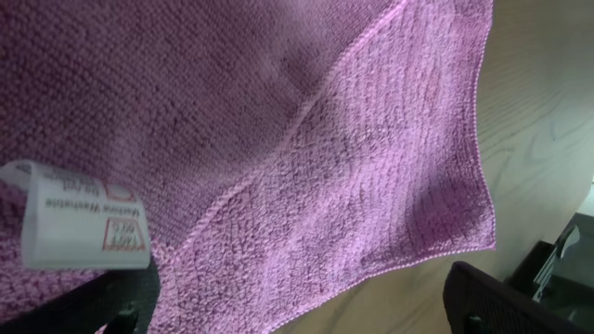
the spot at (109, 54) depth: 3.2 inches.
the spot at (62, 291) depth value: 3.4 inches.
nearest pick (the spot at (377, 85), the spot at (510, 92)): The spot at (377, 85).
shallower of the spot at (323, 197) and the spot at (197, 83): The spot at (197, 83).
